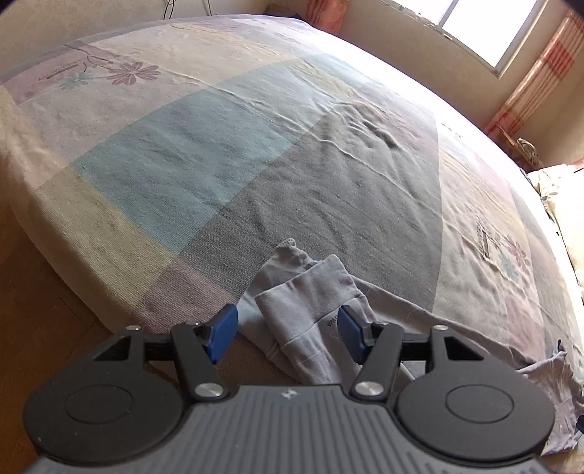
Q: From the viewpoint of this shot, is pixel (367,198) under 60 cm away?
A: yes
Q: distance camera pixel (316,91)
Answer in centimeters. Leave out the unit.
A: 47.4
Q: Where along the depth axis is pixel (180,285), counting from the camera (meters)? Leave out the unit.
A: 0.194
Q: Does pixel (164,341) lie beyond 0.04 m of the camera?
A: yes
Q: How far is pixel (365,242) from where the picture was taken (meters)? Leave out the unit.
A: 0.280
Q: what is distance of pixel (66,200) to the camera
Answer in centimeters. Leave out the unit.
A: 19.1
